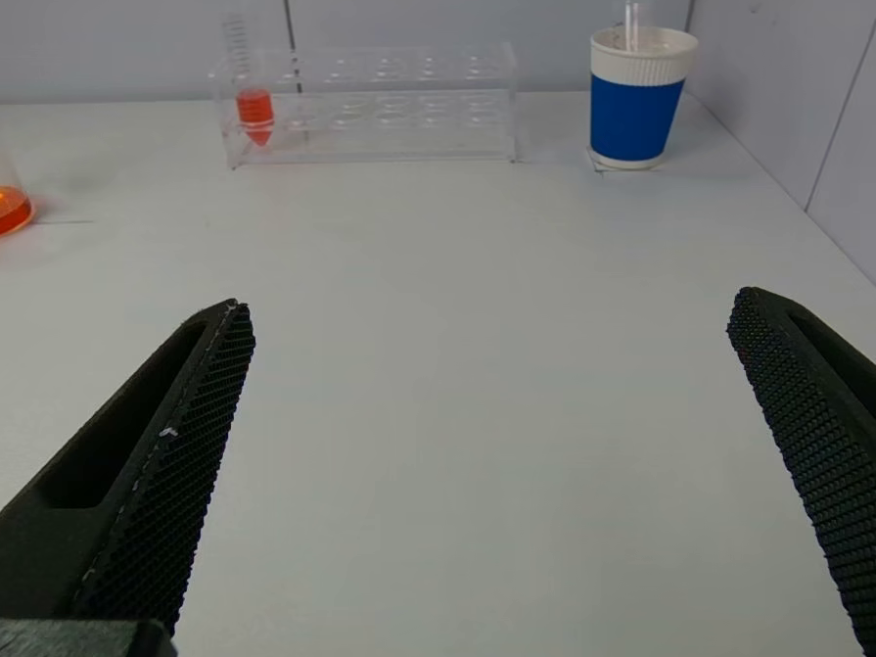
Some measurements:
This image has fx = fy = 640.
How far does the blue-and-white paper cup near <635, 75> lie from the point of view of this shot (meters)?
0.45 m
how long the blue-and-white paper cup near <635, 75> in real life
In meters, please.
0.11 m
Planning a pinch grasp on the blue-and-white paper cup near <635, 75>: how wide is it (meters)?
0.06 m
